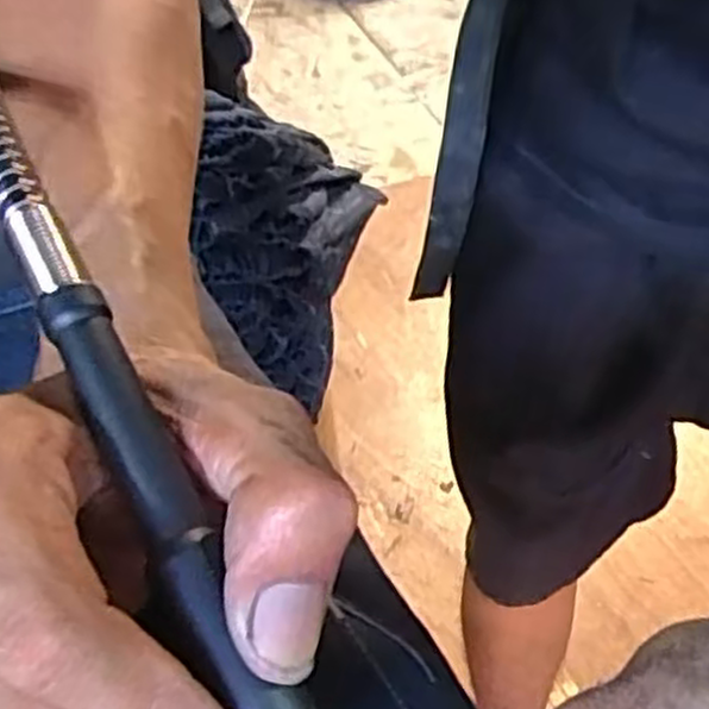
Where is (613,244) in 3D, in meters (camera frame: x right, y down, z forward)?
(0.145, -0.060, 0.502)

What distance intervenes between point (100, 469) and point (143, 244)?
10.3cm

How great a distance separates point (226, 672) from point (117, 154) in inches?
7.42

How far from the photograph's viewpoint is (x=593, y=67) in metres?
0.410

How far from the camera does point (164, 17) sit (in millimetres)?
353

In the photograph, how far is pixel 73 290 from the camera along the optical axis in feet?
0.663

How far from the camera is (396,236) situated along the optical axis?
2.026 meters

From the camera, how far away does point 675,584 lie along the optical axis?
128.6 cm

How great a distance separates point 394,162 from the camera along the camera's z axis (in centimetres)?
236.8

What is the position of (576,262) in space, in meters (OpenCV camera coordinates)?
(0.130, -0.052, 0.524)

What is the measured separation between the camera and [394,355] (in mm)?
1773

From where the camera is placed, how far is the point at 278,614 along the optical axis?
16.6 cm

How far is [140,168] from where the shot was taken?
0.302 m

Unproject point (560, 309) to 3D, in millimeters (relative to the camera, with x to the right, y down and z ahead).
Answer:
(126, -25, 542)
